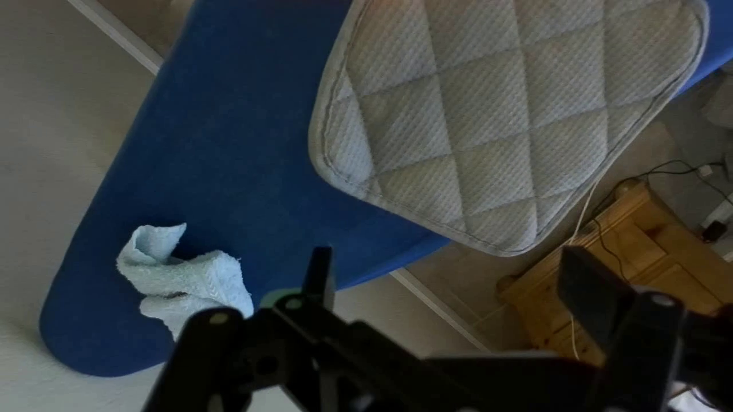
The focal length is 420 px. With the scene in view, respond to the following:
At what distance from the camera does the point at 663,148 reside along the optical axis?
1359 mm

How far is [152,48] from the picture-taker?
1230 millimetres

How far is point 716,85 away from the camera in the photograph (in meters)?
1.243

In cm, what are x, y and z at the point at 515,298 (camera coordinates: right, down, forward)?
(52.9, 32.5, 150.8)

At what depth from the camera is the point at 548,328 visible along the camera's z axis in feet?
4.480

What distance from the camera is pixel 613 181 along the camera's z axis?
141.3cm

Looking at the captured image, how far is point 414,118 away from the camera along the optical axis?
266mm

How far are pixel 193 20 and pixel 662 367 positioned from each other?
0.380 metres

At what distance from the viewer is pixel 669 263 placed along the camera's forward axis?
3.998 ft

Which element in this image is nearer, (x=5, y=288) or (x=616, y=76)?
(x=616, y=76)

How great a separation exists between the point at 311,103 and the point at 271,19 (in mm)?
75

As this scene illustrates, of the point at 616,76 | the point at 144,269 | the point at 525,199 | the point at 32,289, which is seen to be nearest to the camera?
the point at 616,76

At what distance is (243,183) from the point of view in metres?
0.415

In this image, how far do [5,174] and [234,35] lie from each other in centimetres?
54.0

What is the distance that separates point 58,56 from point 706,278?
1.698m

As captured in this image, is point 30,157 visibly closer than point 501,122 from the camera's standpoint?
No

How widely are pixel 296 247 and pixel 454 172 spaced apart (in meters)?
0.221

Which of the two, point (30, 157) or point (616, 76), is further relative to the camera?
point (30, 157)

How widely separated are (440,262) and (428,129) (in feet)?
4.460

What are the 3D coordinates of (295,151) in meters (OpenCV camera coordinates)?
(-0.069, -0.054, 0.399)

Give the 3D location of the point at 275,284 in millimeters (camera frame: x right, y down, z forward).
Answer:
(-105, 86, 474)

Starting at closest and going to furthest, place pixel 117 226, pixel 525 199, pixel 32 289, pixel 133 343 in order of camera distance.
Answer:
pixel 525 199 < pixel 117 226 < pixel 133 343 < pixel 32 289

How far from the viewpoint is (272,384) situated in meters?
0.116
